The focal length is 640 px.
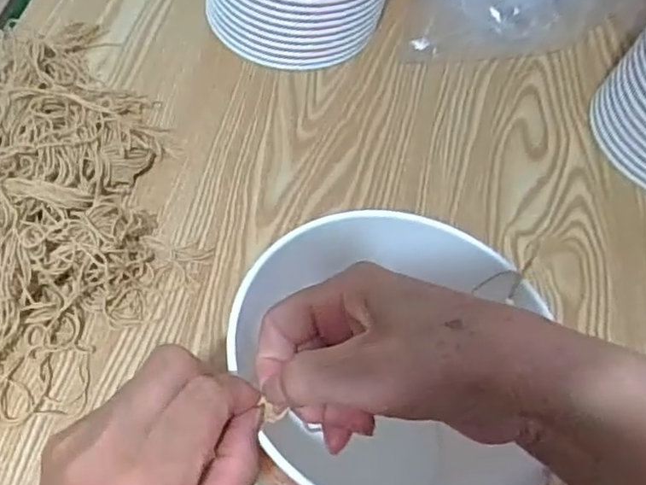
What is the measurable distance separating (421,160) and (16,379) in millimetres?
376

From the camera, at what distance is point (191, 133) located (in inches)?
21.61

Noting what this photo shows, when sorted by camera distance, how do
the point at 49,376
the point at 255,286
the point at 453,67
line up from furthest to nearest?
the point at 453,67 > the point at 49,376 > the point at 255,286

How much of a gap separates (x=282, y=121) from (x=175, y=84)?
0.103m

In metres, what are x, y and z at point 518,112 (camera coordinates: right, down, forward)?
(0.169, -0.115, 0.642)

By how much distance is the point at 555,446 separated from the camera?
265 millimetres

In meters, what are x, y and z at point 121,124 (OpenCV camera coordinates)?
(-0.160, -0.093, 0.492)

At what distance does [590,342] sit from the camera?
256 millimetres

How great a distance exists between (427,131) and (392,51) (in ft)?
0.323

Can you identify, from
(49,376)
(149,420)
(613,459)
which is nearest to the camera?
(149,420)

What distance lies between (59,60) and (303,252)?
1.077ft

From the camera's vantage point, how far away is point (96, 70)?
568mm

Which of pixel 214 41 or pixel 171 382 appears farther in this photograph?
pixel 214 41

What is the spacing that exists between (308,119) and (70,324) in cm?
28.1

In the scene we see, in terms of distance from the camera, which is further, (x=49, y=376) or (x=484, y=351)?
(x=49, y=376)

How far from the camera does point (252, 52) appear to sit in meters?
0.601

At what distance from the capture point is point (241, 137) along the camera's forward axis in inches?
21.96

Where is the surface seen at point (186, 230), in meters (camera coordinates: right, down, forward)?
(-0.109, -0.009, 0.495)

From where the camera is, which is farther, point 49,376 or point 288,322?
point 49,376

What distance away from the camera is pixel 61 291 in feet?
1.451

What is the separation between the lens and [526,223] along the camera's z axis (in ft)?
1.869

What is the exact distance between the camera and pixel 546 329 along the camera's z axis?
25.4 centimetres

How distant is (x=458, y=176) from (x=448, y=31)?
15.4cm
